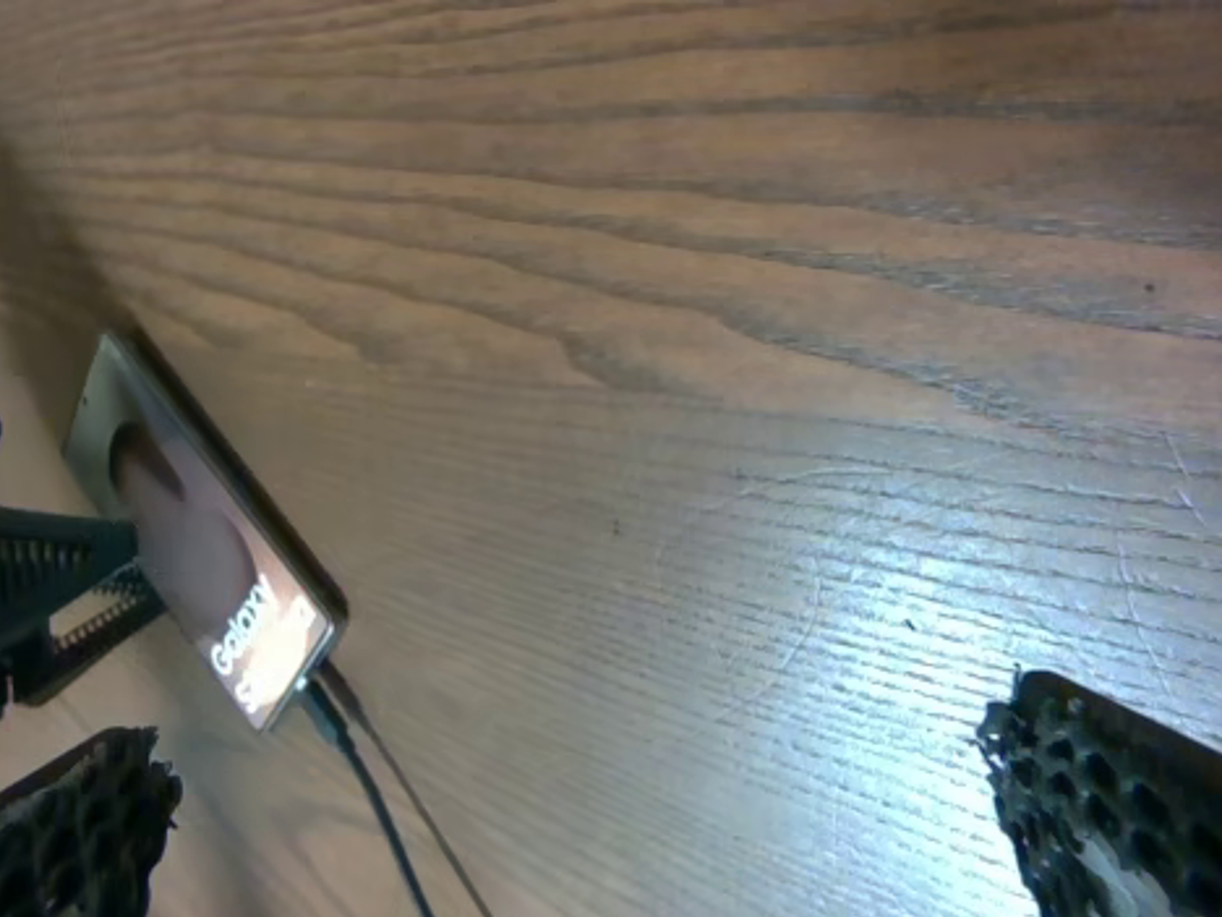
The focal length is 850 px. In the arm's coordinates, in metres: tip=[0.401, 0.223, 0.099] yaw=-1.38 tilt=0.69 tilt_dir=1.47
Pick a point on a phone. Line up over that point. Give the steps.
Phone: at (238, 578)
Going straight down, the gripper lands at: (864, 539)
Gap right in the picture: about -0.227 m
Gap up in the picture: about -0.063 m
Picture right, in the arm's axes = (cos(yaw), sin(yaw)) = (cos(-1.38), sin(-1.38)) = (0.190, -0.982)
Picture up, in the arm's axes = (-sin(yaw), cos(yaw)) = (0.982, 0.190)
Move = gap right * picture right + gap up * picture up = -0.227 * (0.190, -0.982) + (-0.063) * (0.982, 0.190) = (-0.105, 0.211) m
New position = tip + move = (0.401, 0.223) + (-0.105, 0.211) = (0.296, 0.434) m
Distance to move = sqrt((-0.105)^2 + 0.211^2) = 0.236 m
Lined up already (within 0.02 m)? 0.236 >= 0.02, so no
